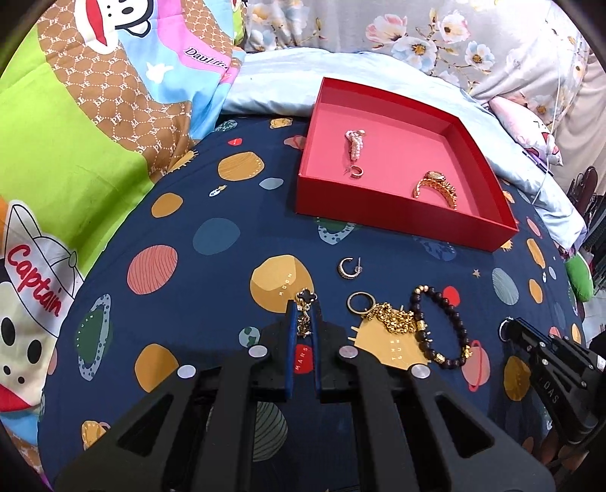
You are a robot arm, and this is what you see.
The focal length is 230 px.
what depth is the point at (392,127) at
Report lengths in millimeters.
312 millimeters.
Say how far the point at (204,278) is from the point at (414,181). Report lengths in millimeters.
249 millimeters.
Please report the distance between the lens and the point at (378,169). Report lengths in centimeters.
25.5 centimeters.
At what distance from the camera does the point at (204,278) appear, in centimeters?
16.2 centimeters.
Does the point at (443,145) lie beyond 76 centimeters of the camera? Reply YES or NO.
NO.
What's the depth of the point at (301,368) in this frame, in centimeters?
13.1 centimeters.
